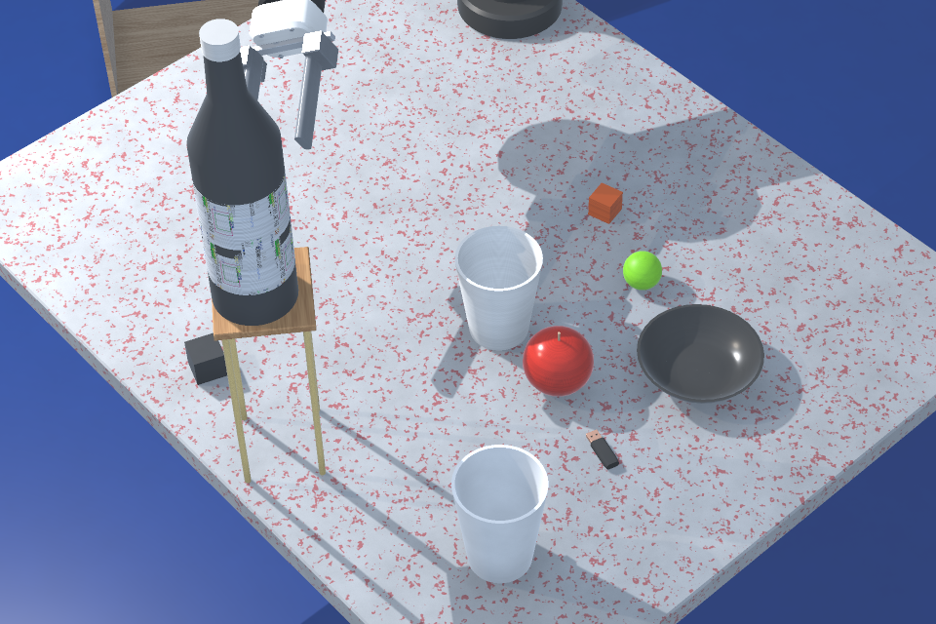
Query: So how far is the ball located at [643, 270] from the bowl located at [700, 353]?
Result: 0.10 m
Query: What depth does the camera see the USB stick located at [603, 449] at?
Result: 1.93 m
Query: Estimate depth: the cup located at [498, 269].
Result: 2.03 m
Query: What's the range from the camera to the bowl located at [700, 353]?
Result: 2.02 m
